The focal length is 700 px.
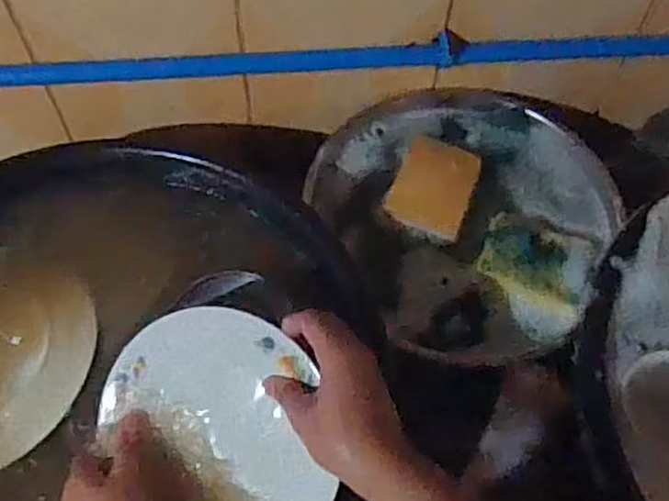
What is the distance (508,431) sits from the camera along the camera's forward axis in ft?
2.135

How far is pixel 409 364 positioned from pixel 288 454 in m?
0.138

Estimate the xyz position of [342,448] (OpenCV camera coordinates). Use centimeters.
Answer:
(0.5, 13.2, 46.5)

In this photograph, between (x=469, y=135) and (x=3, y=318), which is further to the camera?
(x=469, y=135)

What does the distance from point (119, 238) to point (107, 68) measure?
0.173 meters

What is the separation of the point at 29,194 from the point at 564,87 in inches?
22.69

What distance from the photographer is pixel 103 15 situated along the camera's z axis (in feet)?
2.092

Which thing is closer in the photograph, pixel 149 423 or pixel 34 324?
pixel 149 423

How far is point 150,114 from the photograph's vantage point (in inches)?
29.03

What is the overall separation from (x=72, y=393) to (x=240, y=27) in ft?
1.178

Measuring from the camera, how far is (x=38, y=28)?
0.639 metres

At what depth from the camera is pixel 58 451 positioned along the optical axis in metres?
0.557

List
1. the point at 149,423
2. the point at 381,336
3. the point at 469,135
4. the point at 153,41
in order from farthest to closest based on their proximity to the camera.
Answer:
the point at 469,135
the point at 153,41
the point at 381,336
the point at 149,423

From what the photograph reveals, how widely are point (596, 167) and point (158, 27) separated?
0.447m

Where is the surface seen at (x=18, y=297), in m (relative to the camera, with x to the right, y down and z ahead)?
(-0.277, 0.042, 0.612)

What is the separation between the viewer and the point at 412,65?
705mm

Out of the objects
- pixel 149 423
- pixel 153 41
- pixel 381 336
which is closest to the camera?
pixel 149 423

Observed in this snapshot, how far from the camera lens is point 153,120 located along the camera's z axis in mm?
740

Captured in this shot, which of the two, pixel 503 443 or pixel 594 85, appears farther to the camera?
pixel 594 85

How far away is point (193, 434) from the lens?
54.4 centimetres

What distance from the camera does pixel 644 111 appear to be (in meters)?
0.776

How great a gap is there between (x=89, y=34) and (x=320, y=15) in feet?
0.708

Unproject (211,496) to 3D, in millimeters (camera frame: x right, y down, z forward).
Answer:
(-93, 186, 527)
